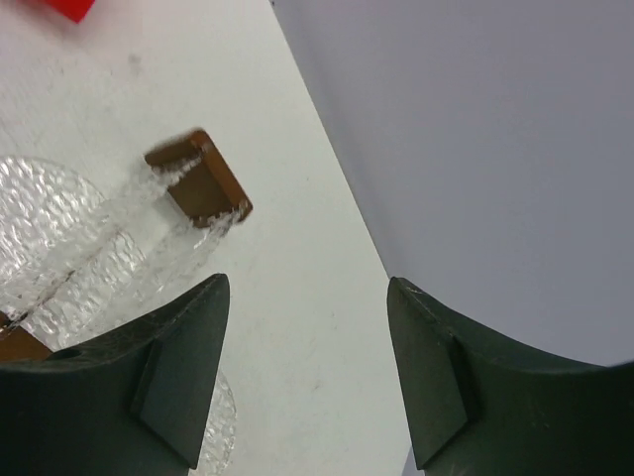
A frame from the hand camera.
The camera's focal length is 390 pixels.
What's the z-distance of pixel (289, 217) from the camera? roughly 18.6 inches
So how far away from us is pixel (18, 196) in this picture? roughly 10.0 inches
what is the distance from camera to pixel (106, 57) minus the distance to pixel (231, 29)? roughly -5.1 inches
